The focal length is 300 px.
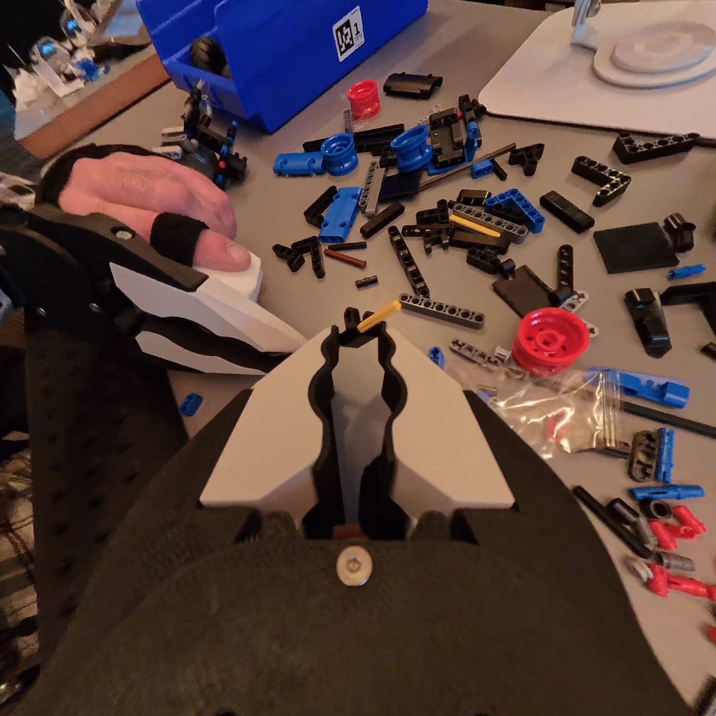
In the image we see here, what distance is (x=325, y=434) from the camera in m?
0.08

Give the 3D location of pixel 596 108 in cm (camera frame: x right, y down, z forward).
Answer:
(18.4, -19.2, 23.1)

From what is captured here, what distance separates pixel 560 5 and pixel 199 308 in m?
0.48

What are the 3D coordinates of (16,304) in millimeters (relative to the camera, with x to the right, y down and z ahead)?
(-191, -30, 168)

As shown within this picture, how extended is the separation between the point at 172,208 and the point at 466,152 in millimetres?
220

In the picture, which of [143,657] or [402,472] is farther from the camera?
[402,472]

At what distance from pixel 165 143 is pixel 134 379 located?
0.786ft

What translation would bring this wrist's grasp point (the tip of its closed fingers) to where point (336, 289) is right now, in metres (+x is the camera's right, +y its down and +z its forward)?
(-0.017, -0.037, 0.072)

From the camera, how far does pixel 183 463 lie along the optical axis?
70mm

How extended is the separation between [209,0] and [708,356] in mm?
620

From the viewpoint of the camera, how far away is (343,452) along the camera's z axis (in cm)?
17.1

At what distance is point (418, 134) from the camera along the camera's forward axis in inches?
9.82

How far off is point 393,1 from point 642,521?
1.739ft

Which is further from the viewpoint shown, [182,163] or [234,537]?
[182,163]

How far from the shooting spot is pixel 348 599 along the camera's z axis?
46 millimetres

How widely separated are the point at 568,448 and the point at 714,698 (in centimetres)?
8.5

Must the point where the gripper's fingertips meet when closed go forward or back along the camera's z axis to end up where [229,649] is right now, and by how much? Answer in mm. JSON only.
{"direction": "back", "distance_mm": 112}

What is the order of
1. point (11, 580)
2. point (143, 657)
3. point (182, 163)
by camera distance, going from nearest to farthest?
point (143, 657), point (11, 580), point (182, 163)

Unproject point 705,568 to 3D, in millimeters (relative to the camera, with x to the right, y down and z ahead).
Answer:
(134, 81, 116)

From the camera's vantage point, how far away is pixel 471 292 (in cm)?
19.4

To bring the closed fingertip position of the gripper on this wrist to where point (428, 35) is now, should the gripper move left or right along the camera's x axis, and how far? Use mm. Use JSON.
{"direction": "right", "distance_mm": 82}

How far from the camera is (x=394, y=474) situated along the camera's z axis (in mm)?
72

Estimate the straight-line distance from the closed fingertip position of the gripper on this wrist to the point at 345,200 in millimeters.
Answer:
154

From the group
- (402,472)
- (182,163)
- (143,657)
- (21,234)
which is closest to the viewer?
(143,657)

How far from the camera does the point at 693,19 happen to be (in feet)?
0.80

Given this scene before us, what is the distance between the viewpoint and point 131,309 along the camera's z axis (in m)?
0.18

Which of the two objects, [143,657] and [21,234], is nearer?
[143,657]
